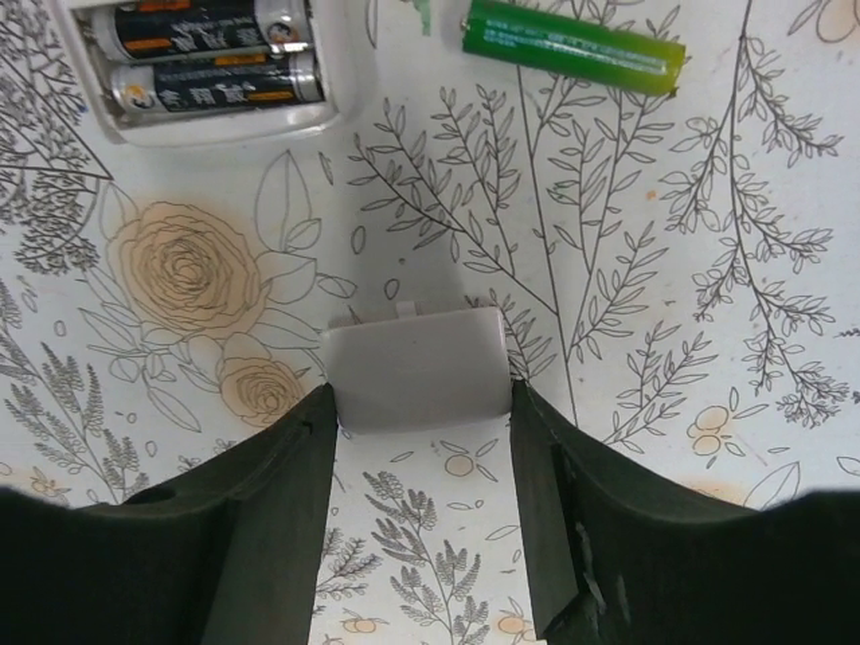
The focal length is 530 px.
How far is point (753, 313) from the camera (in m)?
0.136
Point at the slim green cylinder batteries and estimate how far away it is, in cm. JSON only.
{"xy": [574, 45], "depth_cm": 10.0}
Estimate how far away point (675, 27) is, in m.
0.106
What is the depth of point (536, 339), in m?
0.144
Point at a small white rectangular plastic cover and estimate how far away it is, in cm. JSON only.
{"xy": [419, 360], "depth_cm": 14.1}
